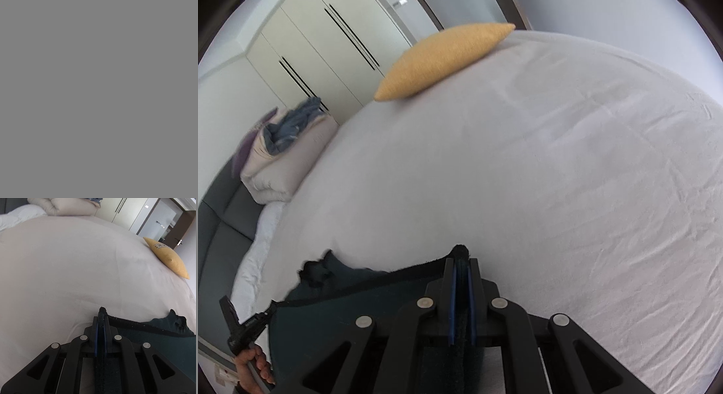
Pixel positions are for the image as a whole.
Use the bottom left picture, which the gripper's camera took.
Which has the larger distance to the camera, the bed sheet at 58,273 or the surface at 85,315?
The bed sheet at 58,273
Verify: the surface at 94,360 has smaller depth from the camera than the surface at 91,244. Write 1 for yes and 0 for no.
1
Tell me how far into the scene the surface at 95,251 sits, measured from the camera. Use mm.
214 mm
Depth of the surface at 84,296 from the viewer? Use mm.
131 mm
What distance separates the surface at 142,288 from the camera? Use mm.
200 mm
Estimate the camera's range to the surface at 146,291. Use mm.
198 mm
